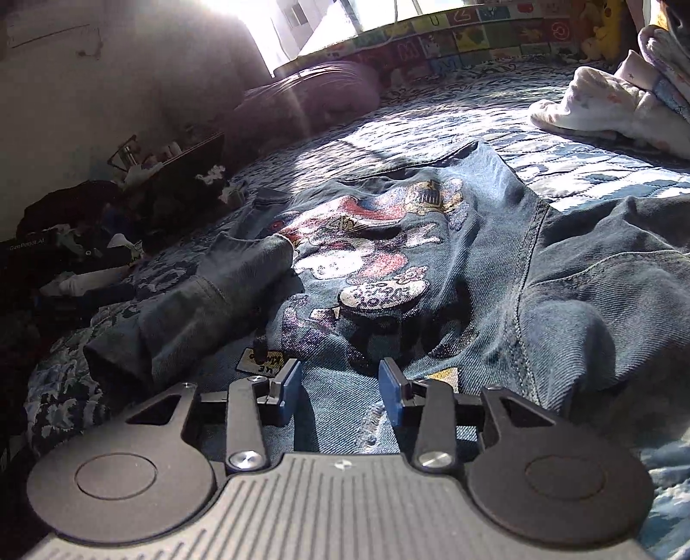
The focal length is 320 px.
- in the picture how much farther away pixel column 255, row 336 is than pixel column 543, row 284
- 61 millimeters
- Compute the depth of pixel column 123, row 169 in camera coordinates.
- 1473 millimeters
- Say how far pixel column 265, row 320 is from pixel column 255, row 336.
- 14 millimeters
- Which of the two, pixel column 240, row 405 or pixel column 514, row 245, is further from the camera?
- pixel column 514, row 245
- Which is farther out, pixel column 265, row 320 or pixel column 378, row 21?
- pixel column 378, row 21
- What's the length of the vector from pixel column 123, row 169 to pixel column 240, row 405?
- 2004 millimeters
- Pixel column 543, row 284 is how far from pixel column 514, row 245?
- 42 millimeters
